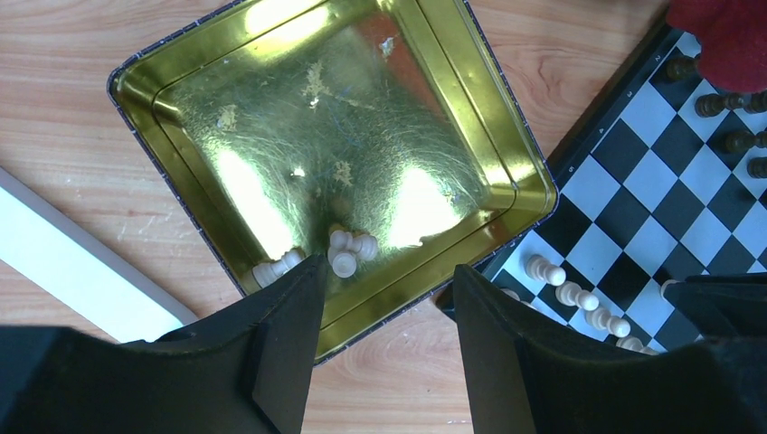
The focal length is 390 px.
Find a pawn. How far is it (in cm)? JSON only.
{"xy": [573, 296], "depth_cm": 24.9}
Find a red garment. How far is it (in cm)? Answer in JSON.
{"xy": [725, 23], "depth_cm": 18.6}
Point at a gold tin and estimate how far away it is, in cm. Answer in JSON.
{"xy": [320, 113], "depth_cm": 23.5}
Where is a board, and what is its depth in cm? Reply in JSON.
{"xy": [656, 221], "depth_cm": 27.0}
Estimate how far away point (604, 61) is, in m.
0.270
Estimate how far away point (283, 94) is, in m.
0.230
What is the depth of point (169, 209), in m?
0.229
